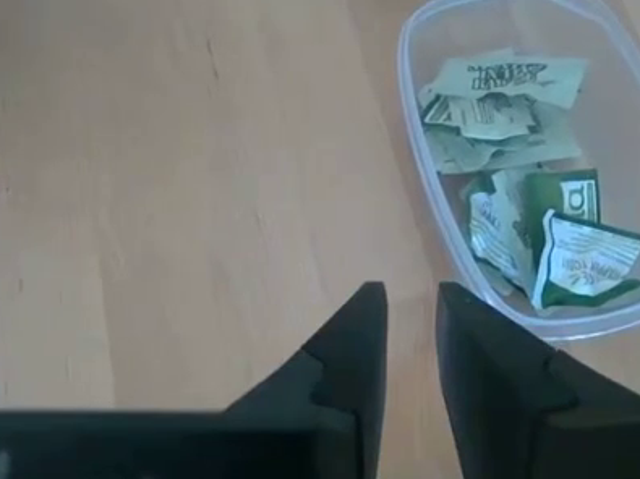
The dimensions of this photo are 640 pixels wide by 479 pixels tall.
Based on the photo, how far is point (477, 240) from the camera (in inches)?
8.44

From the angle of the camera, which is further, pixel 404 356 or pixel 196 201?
pixel 196 201

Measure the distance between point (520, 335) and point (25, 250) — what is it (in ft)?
0.75

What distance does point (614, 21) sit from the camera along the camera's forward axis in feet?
0.85

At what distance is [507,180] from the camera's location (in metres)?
0.21

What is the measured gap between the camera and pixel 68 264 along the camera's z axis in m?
0.24

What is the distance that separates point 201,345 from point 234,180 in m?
0.08

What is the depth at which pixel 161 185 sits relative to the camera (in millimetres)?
248

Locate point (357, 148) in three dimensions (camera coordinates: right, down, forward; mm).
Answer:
(18, -43, 247)

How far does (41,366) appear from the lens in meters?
0.23

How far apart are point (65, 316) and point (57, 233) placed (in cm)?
3.8

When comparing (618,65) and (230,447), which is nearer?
(230,447)

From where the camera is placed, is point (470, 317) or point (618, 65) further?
point (618, 65)

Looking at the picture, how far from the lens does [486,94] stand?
0.720ft

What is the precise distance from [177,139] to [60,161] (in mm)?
55

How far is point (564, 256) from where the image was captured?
20.4 centimetres

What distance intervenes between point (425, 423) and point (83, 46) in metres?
0.24

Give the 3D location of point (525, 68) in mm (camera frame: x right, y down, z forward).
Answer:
(90, -75, 222)

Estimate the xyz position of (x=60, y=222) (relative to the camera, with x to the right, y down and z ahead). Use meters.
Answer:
(-0.116, -0.008, 0.246)

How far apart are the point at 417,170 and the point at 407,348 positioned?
82 millimetres

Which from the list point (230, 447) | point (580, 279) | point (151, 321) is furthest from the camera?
point (151, 321)

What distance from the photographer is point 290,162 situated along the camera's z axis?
0.812ft

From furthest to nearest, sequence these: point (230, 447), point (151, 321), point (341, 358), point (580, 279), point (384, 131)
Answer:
point (384, 131) > point (151, 321) > point (580, 279) > point (341, 358) > point (230, 447)
